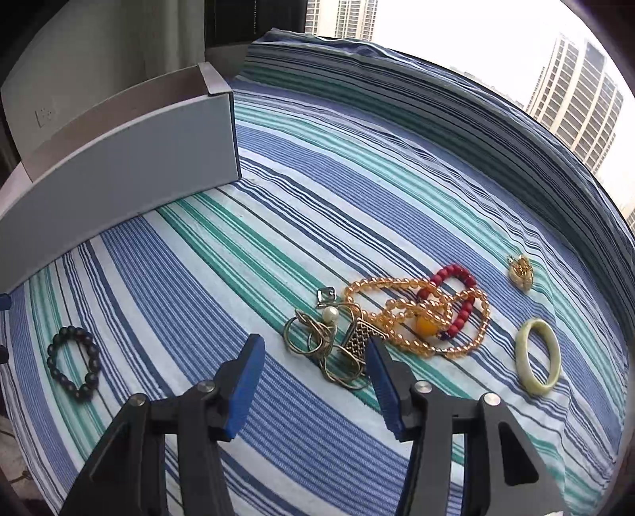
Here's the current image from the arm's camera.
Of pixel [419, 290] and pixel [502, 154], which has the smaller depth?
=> pixel [419, 290]
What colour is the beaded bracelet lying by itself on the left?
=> Black
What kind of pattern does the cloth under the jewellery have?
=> It has stripes of varying widths in blue, green and white.
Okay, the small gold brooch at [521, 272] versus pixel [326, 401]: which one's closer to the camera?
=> pixel [326, 401]
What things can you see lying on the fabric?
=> There is a black beaded bracelet, a pale green bangle, a strand of gold-coloured beads, a string of red beads, some metal jewellery, a small gold ornament and an open box.
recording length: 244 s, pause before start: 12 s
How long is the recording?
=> The recording is 244 seconds long.
